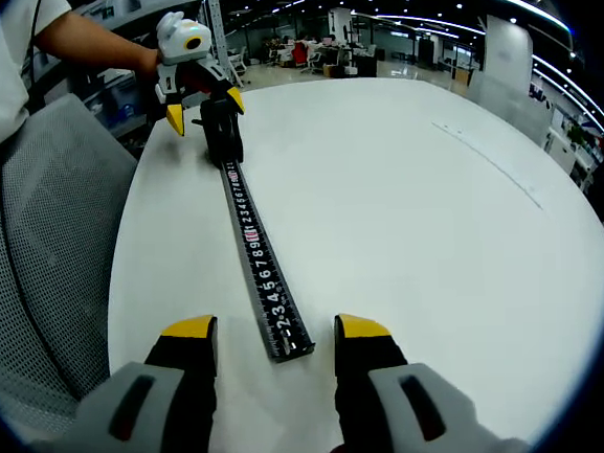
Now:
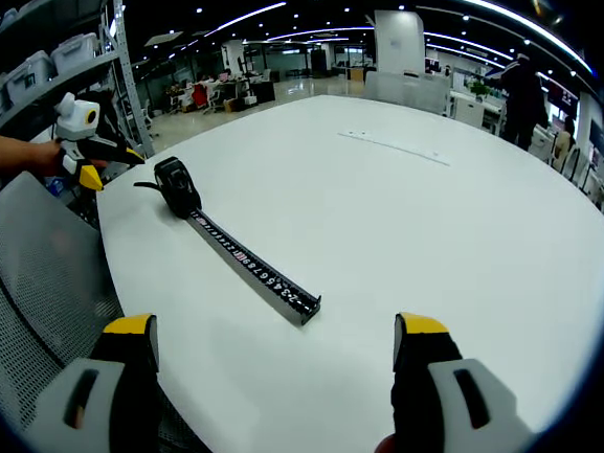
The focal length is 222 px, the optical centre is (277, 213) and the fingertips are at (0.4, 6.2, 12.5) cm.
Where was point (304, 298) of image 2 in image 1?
[297, 332]
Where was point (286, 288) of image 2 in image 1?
[282, 304]
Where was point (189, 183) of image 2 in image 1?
[234, 128]
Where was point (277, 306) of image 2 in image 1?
[263, 321]
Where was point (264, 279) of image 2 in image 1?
[262, 280]
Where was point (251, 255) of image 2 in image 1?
[264, 239]
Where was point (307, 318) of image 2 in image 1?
[285, 359]
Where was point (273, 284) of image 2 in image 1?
[270, 291]
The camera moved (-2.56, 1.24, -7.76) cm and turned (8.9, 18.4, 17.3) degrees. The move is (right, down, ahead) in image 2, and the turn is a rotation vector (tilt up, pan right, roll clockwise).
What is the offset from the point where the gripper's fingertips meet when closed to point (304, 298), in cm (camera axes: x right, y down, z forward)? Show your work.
Same point in image 1: (297, 332)
Lens distortion: large, but it mostly cancels out here
With the camera's turn undone = (297, 332) rotated by (-8.9, -18.4, -17.3) degrees = (268, 378)
Disparity in y = 378 - 298 = 80 px
Pixels from centre = 378 - 213 = 165 px
Depth = (focal length * move down - pixels from centre * move ahead) / disparity = (222 * 1.24 - 165 * (-7.76)) / 80 = (275.28 - (-1280.4)) / 80 = 1555.68 / 80 = 19.4 cm
Right of the camera ≈ 2.6 cm
Down from the camera ≈ 8.0 cm
Offset = (right, down, depth) - fingertips = (2.6, 8.0, 19.4) - (0.4, 6.2, 12.5) = (2.2, 1.8, 6.9) cm
If I closed now, would that point be between the fingertips? no
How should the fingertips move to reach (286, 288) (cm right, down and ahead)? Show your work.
Same point in image 1: (282, 304)
Lens distortion: small
With the camera's turn undone = (282, 304) rotated by (-8.9, -18.4, -17.3) degrees = (243, 355)
Disparity in y = 355 - 288 = 67 px
Pixels from centre = 355 - 213 = 142 px
Depth = (focal length * move down - pixels from centre * move ahead) / disparity = (222 * 1.24 - 142 * (-7.76)) / 67 = (275.28 - (-1101.92)) / 67 = 1377.2 / 67 = 20.6 cm
Right of the camera ≈ 0.9 cm
Down from the camera ≈ 7.3 cm
Offset = (right, down, depth) - fingertips = (0.9, 7.3, 20.6) - (0.4, 6.2, 12.5) = (0.5, 1.1, 8.1) cm
If I closed now, would that point be between the fingertips? no
